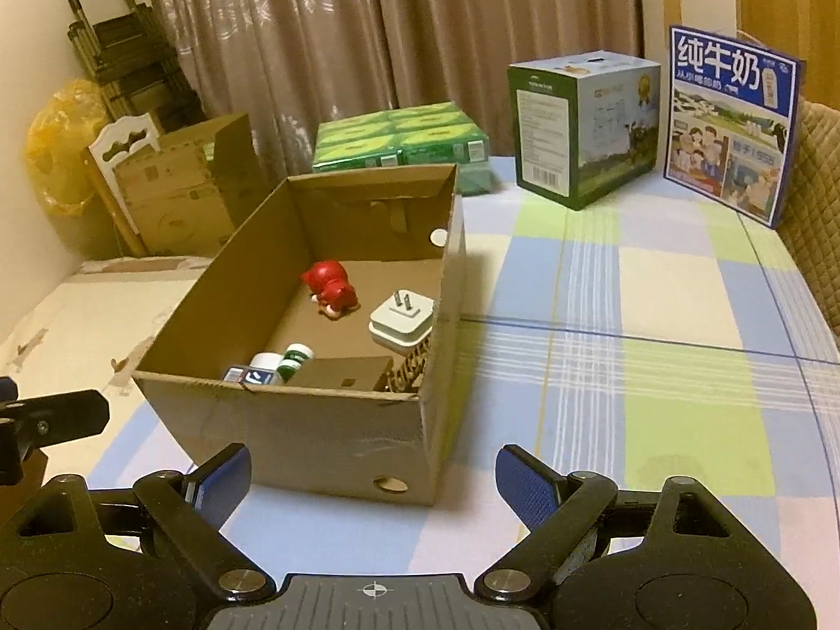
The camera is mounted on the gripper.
- I'm about to grab the toy at (326, 277). How wide is it? (in centimetres) Leave out the unit.
= 4.4
- Quick one: depth of the cardboard box at (352, 443)? (in centimetres) Leave out the unit.
= 27.7
- How far apart are the toy at (326, 277) and the cardboard box at (352, 443) in real space, point to point? (in centimetres) Leave out the unit.
= 26.8
- How long is the toy at (326, 277) physically? (in centimetres) Leave out the unit.
= 6.6
